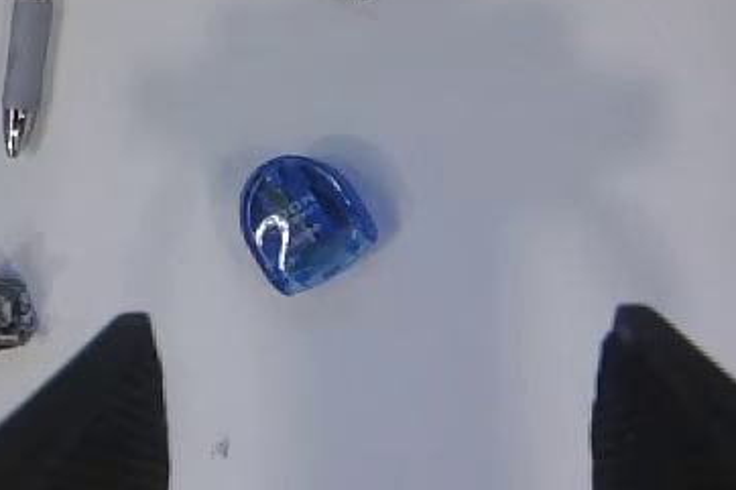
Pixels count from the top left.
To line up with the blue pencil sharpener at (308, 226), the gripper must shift left.
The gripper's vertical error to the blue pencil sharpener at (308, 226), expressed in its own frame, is 0.080 m down.
